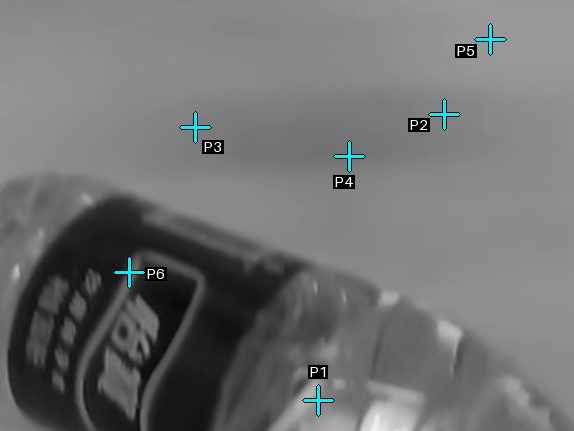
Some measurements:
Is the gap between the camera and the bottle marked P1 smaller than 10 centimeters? no
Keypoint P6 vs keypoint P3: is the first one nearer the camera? yes
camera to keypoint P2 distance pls 39.7 centimeters
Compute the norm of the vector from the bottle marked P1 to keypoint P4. 16.7 centimeters
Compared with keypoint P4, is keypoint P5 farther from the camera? yes
